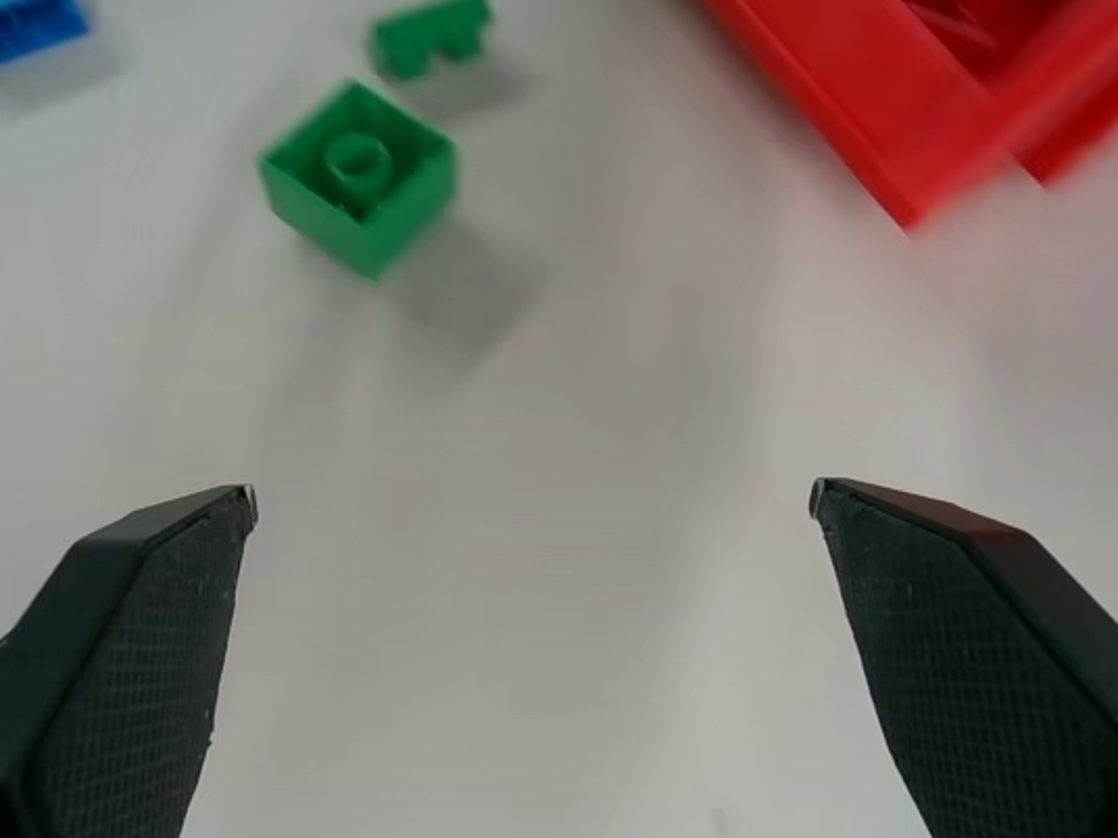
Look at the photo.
The physical width of the green block at (359, 180) comes out to 3.6cm.
The red block at (943, 61) and the blue block at (3, 5) are 22.4cm apart.
The red block at (943, 61) sits 16.6cm from the camera.
